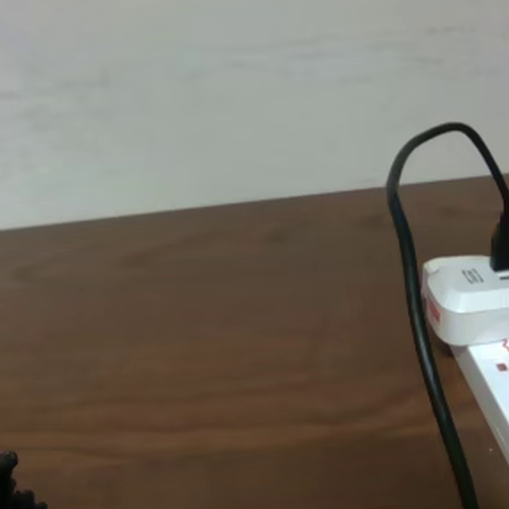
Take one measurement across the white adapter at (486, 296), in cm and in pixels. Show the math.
Actual size ≈ 5.2 cm
Edges: (486, 257), (486, 341)
Apparent size = 341 - 257 = 84 px
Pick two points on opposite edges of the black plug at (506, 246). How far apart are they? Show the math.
Actual size ≈ 3.4 cm
Edges: (506, 212), (506, 269)
Apparent size = 269 - 212 = 57 px
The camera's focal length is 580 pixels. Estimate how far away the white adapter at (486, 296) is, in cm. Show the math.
Distance = focal length × actual size / apparent size = 580 × 5.2 / 84 = 35.9 cm
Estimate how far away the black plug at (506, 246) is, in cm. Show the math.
Distance = focal length × actual size / apparent size = 580 × 3.4 / 57 = 34.6 cm
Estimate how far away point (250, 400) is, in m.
0.36
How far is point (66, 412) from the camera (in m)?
0.36
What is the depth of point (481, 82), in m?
0.56
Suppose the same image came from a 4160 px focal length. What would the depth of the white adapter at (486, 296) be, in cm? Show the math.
Distance = focal length × actual size / apparent size = 4160 × 5.2 / 84 = 257.5 cm
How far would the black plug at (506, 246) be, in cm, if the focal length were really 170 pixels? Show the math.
Distance = focal length × actual size / apparent size = 170 × 3.4 / 57 = 10.1 cm
